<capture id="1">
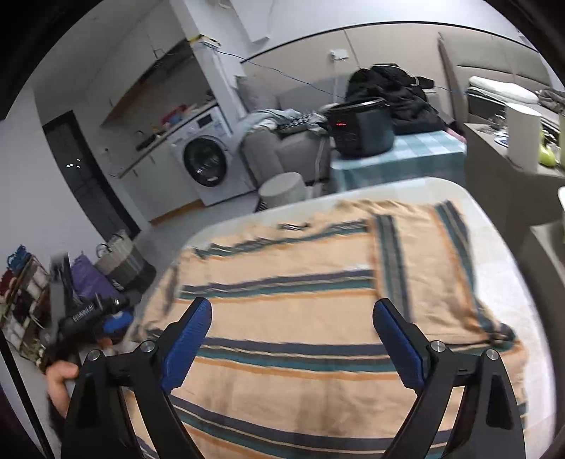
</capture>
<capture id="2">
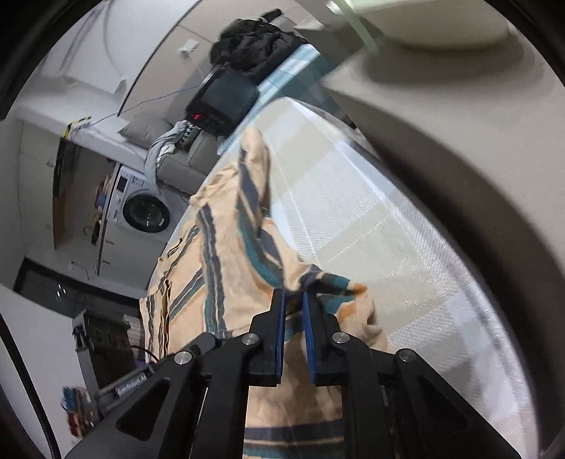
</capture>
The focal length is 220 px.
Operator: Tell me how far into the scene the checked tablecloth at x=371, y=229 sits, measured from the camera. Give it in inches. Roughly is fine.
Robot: 6 inches.
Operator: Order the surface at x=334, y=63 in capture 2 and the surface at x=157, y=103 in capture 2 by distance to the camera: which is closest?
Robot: The surface at x=334, y=63 in capture 2.
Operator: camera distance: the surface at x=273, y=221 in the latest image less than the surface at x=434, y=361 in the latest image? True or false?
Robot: False.
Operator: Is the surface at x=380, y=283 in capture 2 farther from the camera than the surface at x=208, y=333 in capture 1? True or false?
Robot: False.
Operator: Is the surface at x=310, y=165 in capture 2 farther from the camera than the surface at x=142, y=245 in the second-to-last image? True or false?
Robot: False.
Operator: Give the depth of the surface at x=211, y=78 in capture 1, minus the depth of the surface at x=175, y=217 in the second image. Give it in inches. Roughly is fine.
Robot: -19 inches.
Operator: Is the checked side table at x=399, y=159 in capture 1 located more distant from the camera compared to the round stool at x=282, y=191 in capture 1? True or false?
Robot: False.
